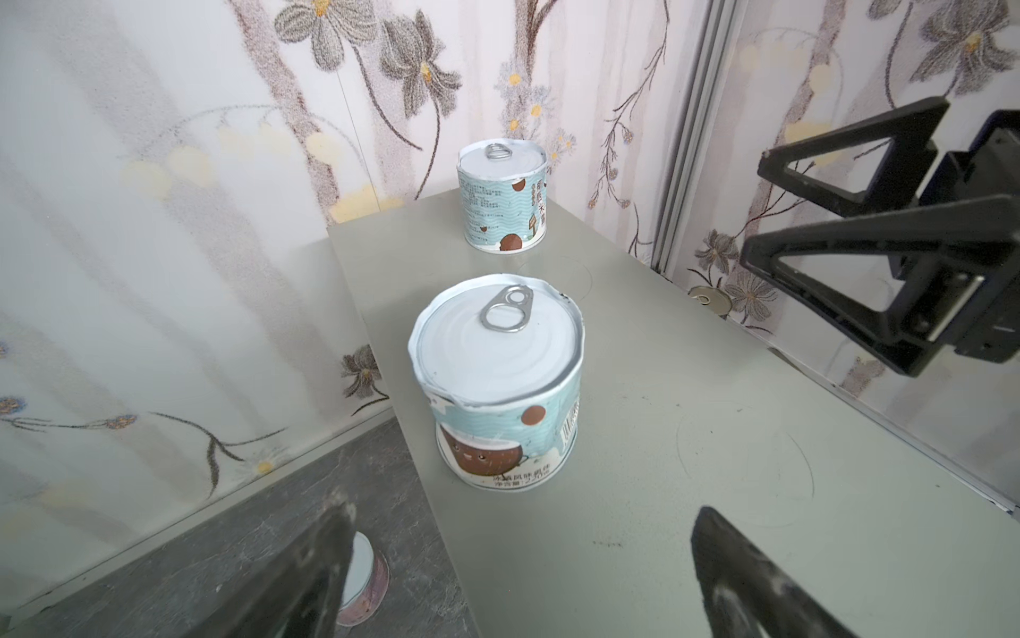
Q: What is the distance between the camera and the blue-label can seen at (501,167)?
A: ~27.7 centimeters
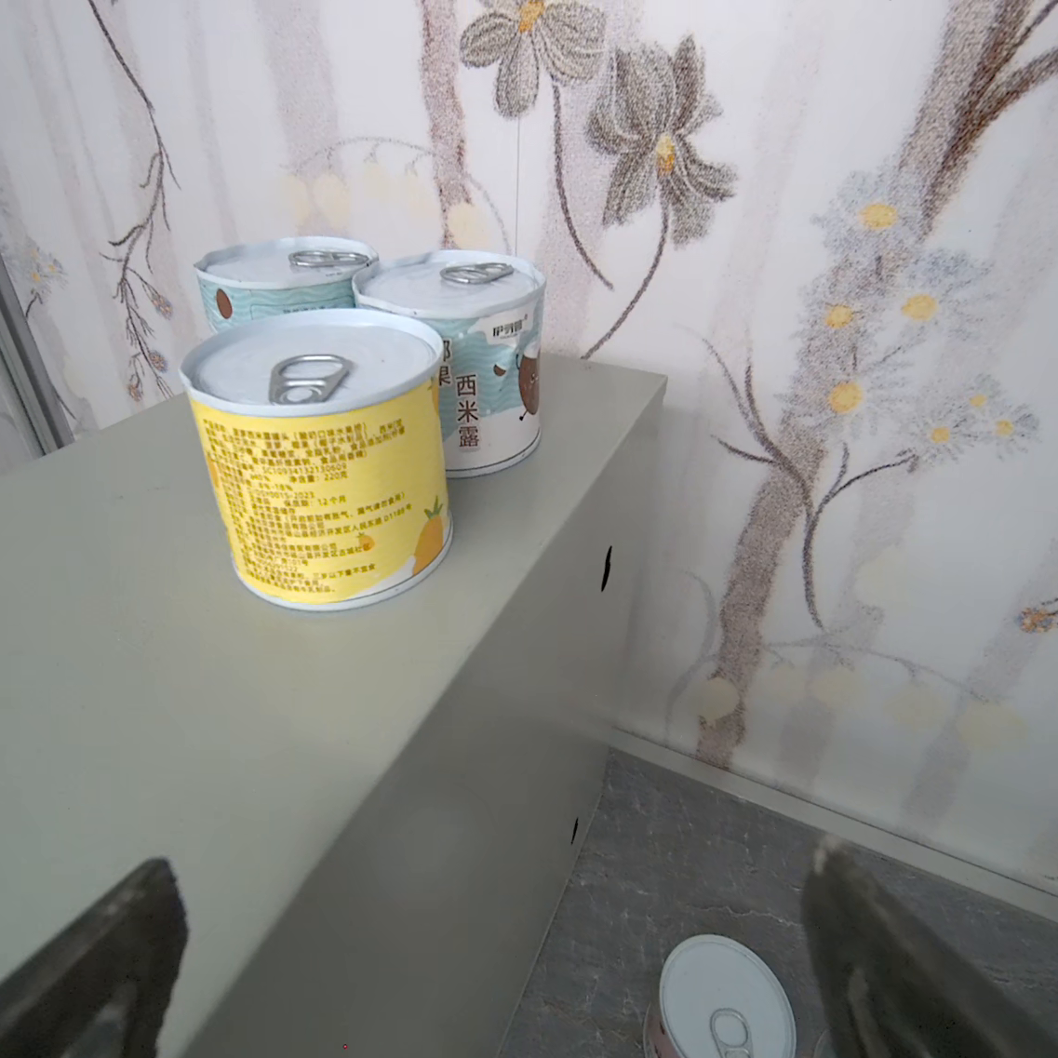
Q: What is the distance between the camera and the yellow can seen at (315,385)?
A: ~17.2 centimeters
